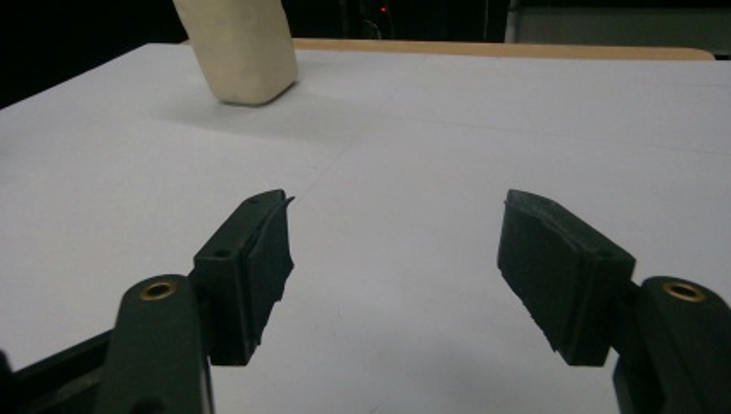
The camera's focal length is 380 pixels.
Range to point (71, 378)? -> 6.2 centimeters.
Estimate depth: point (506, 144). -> 28.3 centimeters.
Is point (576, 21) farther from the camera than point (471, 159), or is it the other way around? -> Point (576, 21).
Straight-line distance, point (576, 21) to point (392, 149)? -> 150.0 centimeters.
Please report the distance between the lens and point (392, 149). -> 29.8 centimeters.
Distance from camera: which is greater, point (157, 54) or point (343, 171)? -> Point (157, 54).
